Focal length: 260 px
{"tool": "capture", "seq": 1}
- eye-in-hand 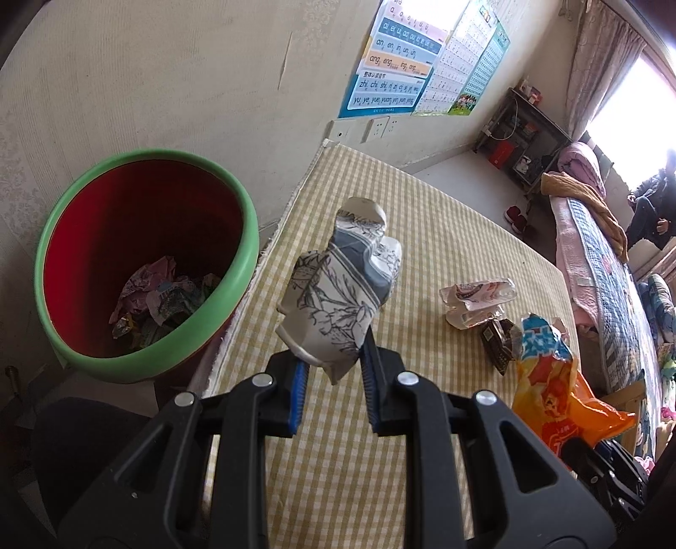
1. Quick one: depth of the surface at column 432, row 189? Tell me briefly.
Maybe 0.38 m.
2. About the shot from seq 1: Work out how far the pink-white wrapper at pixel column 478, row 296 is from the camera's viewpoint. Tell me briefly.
Around 0.24 m.
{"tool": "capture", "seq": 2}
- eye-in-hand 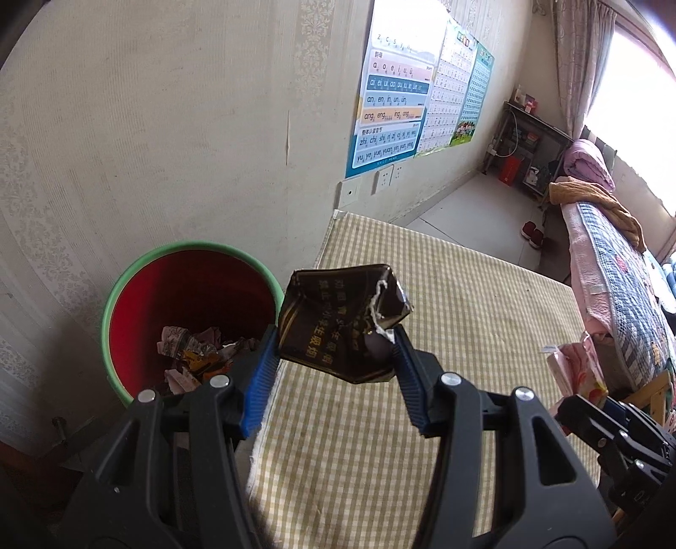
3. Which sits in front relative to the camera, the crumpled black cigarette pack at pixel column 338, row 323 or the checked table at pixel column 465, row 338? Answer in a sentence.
That's the crumpled black cigarette pack.
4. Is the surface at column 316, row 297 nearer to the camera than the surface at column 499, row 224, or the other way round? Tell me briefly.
The surface at column 316, row 297.
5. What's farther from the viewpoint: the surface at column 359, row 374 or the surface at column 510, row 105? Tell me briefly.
the surface at column 510, row 105
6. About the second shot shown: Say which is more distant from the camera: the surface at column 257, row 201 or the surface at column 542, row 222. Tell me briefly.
Looks like the surface at column 542, row 222.
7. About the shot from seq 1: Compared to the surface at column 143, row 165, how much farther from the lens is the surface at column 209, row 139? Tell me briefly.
0.14 m behind.
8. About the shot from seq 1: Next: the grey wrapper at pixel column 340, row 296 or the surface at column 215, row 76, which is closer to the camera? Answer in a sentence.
The grey wrapper at pixel column 340, row 296 is nearer.
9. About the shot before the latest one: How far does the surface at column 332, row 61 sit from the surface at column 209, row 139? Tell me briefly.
Best guess: 0.28 m.
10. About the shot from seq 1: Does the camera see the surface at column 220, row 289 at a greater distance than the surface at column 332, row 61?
no
